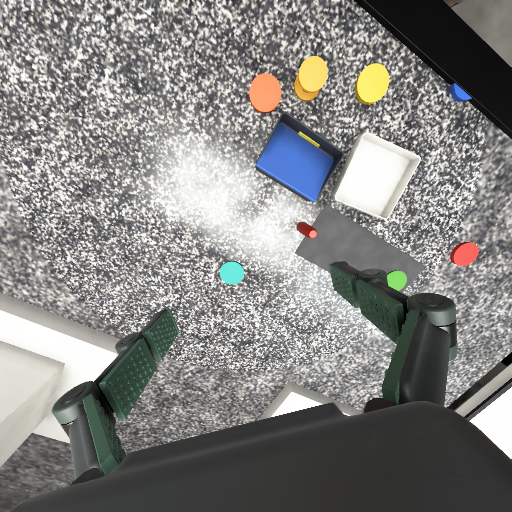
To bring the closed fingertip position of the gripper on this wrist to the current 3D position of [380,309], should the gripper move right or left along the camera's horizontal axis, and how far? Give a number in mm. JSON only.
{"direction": "right", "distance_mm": 68}

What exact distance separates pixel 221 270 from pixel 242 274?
5.9 centimetres

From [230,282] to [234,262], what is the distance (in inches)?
2.40

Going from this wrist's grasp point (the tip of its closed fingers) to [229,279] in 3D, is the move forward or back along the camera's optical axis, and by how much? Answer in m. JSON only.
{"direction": "forward", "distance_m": 0.376}

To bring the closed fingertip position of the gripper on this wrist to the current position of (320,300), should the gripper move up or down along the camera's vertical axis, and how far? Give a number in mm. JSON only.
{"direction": "down", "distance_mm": 97}

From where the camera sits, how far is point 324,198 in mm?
492

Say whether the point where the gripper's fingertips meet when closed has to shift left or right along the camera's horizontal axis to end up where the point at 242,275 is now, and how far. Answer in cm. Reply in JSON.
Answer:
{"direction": "left", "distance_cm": 3.4}

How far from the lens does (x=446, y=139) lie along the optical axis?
45.8cm

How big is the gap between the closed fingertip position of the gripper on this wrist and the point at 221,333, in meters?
0.50

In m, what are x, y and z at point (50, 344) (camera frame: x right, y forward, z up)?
(-0.576, 0.544, -0.248)

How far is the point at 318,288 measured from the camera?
22.42 inches

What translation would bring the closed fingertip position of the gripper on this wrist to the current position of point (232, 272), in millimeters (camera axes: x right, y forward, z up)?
(-61, 370, -9)

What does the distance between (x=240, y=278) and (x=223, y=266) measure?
0.191 feet

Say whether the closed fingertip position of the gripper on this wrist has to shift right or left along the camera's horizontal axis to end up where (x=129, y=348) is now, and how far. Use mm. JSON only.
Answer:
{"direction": "left", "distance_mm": 74}

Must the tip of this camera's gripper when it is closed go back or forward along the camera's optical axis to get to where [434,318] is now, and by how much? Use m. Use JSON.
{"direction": "back", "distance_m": 0.087}

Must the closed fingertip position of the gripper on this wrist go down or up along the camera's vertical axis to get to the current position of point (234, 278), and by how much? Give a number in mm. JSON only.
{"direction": "down", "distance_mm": 26}

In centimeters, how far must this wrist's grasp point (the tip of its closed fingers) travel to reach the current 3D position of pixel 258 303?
42.6

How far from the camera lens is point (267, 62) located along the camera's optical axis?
1.328 feet

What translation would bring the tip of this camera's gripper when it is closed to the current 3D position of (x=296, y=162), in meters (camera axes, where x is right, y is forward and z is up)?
(0.094, 0.268, 0.246)

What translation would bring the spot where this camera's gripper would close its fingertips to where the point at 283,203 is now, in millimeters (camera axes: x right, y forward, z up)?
(73, 327, 170)
